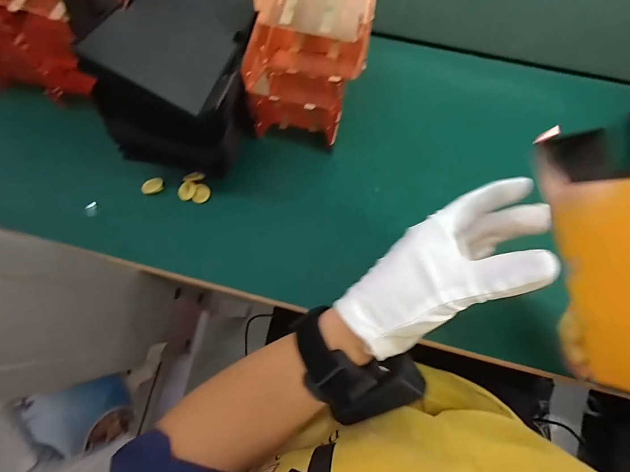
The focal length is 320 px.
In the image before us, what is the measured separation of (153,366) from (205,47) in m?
0.35

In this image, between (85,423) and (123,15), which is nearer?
(123,15)

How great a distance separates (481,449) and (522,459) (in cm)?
2.2

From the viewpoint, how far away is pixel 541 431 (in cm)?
46.0

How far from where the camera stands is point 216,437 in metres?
0.22

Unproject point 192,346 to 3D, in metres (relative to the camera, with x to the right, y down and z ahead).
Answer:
(-0.185, 0.166, 0.487)

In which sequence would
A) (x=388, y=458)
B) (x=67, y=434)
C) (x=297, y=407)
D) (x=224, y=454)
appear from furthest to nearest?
(x=67, y=434) > (x=297, y=407) > (x=224, y=454) > (x=388, y=458)

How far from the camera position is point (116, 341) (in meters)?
0.32

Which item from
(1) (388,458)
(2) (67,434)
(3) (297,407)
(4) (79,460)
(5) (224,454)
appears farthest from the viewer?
(4) (79,460)

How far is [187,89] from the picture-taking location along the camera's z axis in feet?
0.79

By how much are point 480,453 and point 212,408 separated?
0.596ft

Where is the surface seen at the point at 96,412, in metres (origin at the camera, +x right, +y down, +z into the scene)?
(-0.214, 0.173, 0.315)

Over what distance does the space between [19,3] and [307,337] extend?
1.101ft

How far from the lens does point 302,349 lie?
0.699ft

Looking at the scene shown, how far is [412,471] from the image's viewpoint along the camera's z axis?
19.0 centimetres

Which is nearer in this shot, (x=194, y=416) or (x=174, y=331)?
(x=194, y=416)

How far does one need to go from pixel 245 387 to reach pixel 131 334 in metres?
0.17

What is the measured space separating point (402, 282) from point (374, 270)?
0.02 metres

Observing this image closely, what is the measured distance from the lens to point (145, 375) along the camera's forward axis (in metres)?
0.38

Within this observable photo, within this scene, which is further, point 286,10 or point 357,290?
point 286,10

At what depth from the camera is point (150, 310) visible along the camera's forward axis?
14.08 inches

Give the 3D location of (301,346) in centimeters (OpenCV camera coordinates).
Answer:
(-0.9, 7.3, 21.4)

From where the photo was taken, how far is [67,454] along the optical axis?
272mm
